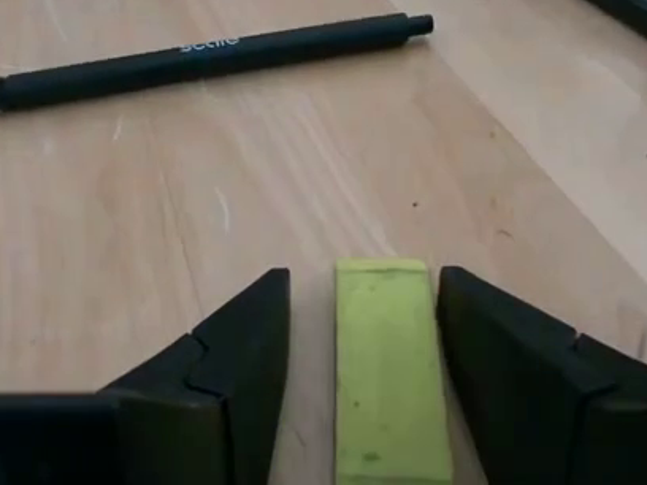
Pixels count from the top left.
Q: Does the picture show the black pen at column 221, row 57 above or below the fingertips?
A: above
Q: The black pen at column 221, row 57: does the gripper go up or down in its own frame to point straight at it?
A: up
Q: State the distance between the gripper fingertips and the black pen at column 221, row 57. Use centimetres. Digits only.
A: 7.9
